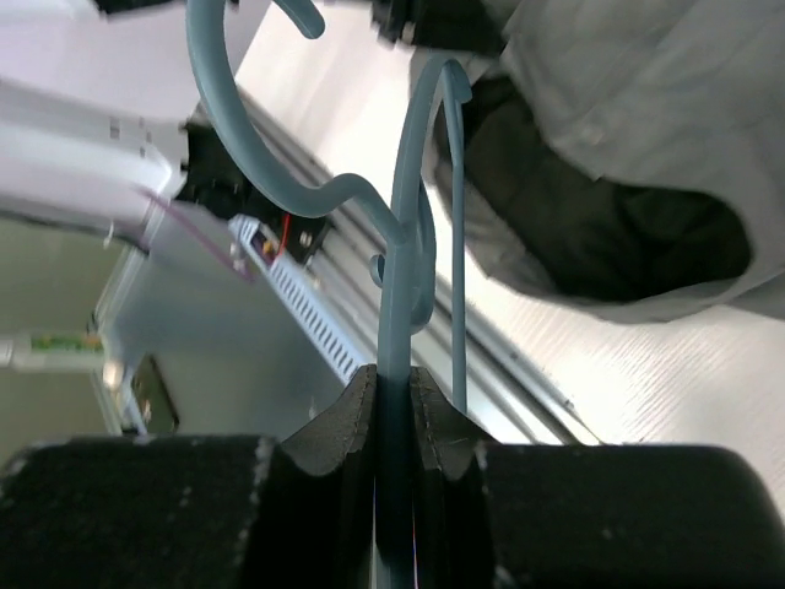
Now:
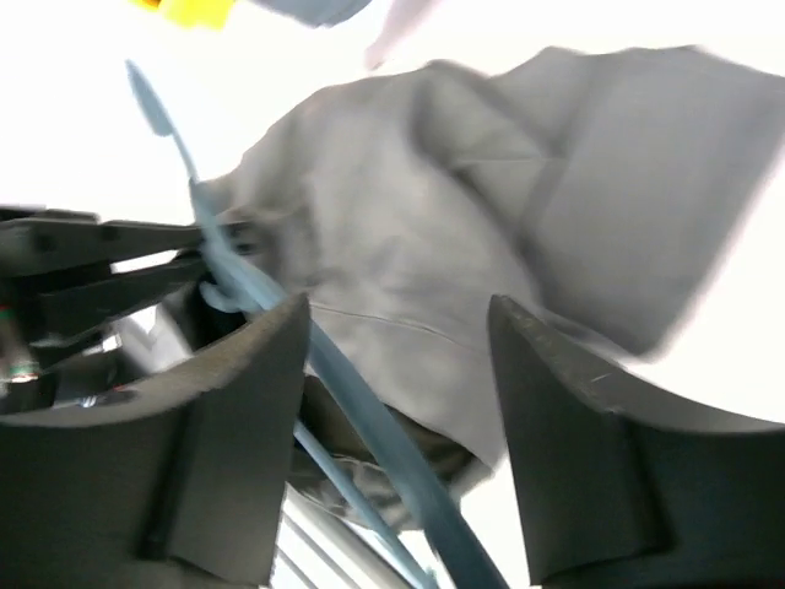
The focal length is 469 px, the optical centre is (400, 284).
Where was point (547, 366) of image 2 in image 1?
on the gripper
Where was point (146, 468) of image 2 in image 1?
on the gripper
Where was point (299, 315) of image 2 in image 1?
moved
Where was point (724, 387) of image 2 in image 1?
out of view
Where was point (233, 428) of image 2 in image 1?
on the gripper
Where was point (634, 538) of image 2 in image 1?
on the gripper
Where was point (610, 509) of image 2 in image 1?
on the gripper
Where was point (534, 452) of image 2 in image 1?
on the gripper
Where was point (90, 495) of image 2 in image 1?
on the gripper
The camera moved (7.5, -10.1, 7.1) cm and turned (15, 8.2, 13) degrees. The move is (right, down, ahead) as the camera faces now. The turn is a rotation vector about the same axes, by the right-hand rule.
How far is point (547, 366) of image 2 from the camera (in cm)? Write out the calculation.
Same point in image 1: it moves with the camera, so can't triangulate
Depth: about 9.0 cm
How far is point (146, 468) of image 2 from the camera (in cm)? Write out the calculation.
Same point in image 1: it moves with the camera, so can't triangulate
Depth: about 6.0 cm
